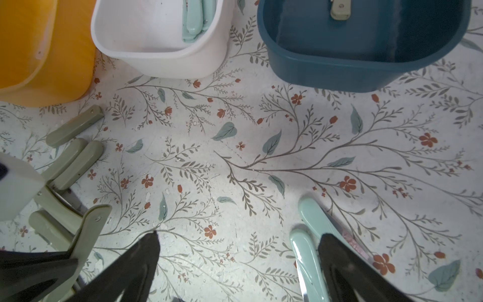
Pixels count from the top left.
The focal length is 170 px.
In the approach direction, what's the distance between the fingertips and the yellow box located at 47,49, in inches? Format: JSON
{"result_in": 6.9}

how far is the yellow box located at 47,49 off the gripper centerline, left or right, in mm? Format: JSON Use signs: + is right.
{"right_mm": -243}

